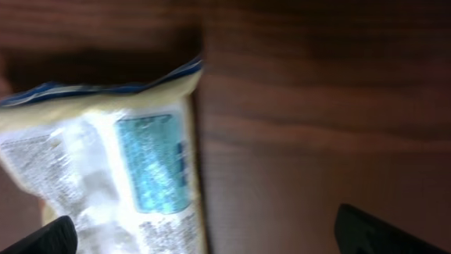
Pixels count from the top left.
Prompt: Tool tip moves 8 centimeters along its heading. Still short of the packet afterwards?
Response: No.

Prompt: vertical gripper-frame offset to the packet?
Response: 1.1 centimeters up.

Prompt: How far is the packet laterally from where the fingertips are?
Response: 5.9 centimeters to the left.

